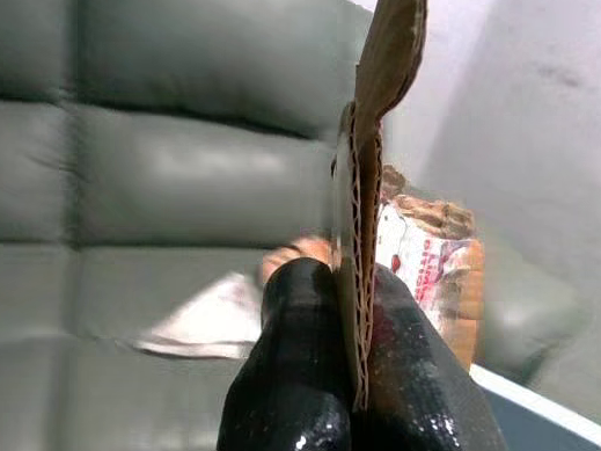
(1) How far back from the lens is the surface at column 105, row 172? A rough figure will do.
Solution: 86 cm
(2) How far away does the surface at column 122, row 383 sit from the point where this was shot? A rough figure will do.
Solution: 57 cm
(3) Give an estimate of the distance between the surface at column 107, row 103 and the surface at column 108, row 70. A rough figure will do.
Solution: 6 cm
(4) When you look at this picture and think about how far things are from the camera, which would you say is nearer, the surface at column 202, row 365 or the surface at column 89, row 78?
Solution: The surface at column 202, row 365
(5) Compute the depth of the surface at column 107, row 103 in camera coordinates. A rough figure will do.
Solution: 88 cm
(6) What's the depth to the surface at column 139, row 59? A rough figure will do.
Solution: 85 cm
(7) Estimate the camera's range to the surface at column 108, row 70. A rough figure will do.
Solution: 85 cm
